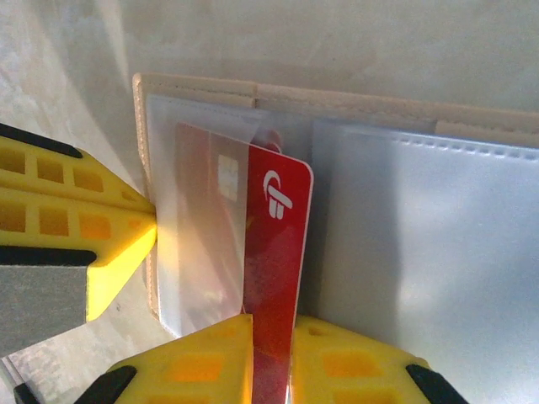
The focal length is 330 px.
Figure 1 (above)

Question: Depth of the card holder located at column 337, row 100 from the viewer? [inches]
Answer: 3.1

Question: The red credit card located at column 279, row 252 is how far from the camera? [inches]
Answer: 3.1

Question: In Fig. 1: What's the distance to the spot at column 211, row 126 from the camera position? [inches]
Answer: 3.8

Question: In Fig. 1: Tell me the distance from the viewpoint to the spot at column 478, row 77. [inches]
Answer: 2.4

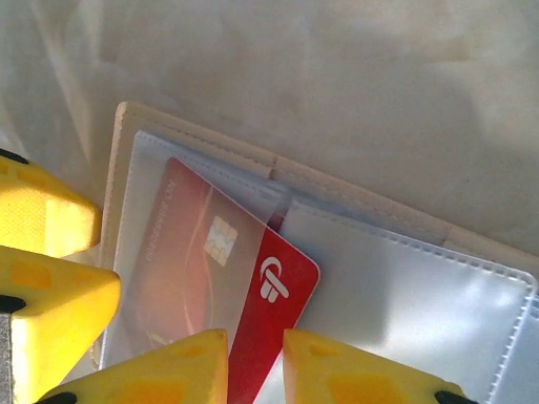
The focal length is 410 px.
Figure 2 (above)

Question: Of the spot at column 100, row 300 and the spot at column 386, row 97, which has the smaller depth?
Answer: spot at column 386, row 97

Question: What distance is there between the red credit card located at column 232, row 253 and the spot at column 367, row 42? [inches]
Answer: 2.4

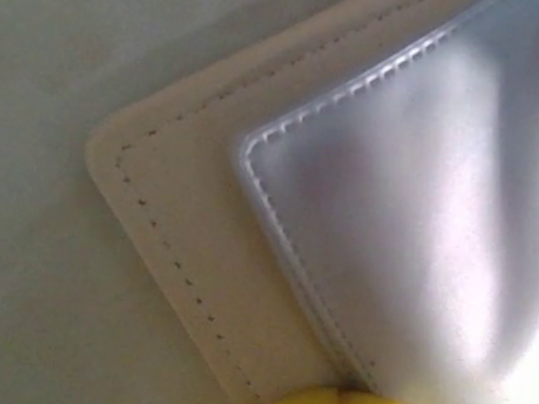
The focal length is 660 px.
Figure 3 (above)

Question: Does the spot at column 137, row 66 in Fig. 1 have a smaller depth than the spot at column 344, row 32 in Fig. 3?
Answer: nope

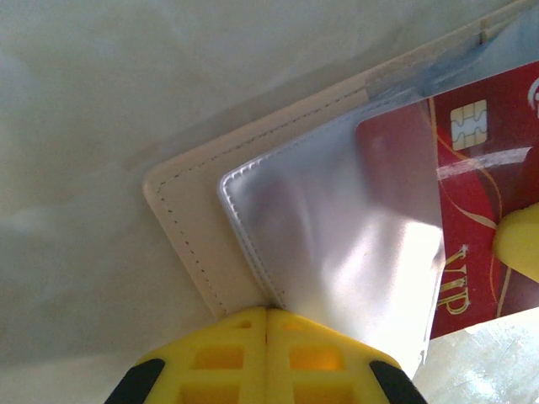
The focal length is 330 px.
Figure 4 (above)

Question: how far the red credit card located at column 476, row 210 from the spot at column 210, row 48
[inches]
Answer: 3.3

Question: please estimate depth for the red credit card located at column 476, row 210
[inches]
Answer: 3.7

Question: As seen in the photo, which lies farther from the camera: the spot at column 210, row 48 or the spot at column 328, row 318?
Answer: spot at column 328, row 318

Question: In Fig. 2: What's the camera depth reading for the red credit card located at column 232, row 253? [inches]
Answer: 4.3

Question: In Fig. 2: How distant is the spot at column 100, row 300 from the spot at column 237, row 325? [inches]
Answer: 1.5

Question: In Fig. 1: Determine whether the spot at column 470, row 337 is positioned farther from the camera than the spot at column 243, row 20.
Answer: nope

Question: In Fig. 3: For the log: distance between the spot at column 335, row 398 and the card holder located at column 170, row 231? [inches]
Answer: 1.2

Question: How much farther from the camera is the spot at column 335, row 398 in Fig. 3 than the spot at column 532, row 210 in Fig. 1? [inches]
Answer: 1.3

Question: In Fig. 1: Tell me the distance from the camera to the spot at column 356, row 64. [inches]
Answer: 3.0

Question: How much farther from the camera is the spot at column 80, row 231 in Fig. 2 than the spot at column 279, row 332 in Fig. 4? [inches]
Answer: 3.0

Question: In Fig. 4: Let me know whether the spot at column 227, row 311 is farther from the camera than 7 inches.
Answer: nope

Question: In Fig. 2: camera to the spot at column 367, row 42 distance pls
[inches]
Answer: 3.6

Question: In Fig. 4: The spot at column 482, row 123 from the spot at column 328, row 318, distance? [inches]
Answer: 2.6

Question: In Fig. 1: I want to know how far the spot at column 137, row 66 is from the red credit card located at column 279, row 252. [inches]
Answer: 3.8

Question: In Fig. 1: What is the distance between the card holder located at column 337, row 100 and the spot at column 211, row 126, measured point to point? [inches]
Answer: 1.5

